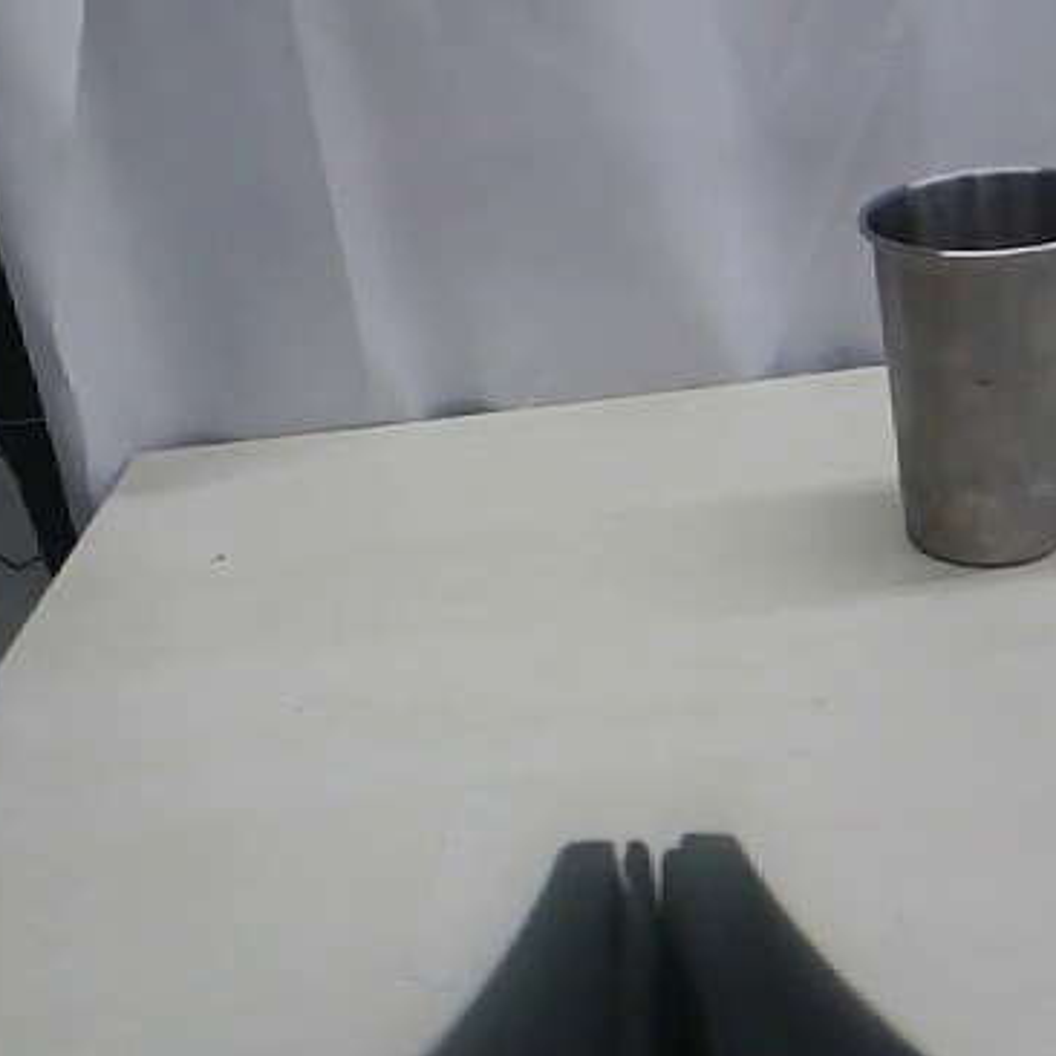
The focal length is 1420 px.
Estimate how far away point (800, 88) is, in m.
0.633
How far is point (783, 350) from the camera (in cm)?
69.7
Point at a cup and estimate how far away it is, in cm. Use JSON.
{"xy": [991, 258], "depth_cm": 45.5}
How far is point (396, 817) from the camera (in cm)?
44.0
